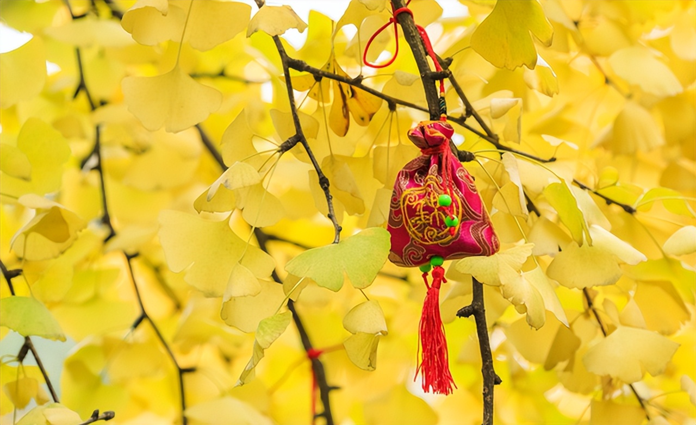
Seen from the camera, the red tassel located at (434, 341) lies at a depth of 23.8 inches.
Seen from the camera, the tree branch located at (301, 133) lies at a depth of 24.1 inches.
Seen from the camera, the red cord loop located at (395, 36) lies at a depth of 26.9 inches.
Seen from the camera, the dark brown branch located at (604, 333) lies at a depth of 29.6 inches.
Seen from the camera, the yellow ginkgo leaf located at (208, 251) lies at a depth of 25.1 inches.
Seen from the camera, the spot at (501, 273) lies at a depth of 21.6 inches.
